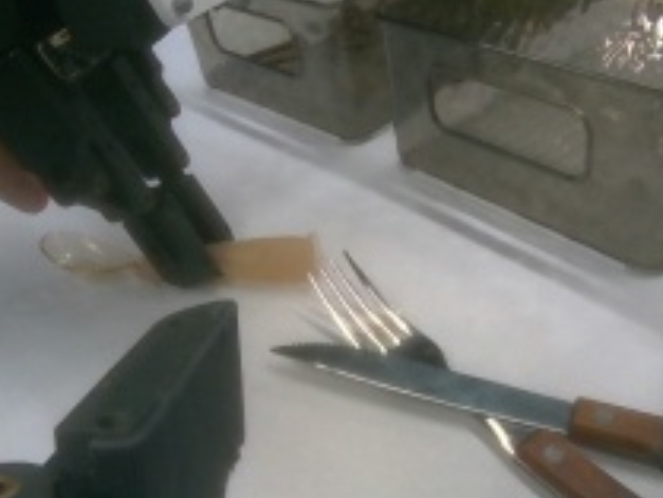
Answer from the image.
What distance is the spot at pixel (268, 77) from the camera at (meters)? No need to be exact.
0.41 meters

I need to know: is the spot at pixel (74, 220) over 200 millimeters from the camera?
yes

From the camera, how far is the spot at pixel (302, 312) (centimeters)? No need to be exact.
28 centimeters

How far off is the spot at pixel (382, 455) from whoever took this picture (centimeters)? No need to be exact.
22 centimeters

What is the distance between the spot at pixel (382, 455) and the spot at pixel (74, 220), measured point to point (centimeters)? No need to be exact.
22 centimeters

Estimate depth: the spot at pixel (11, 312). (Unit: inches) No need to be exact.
12 inches

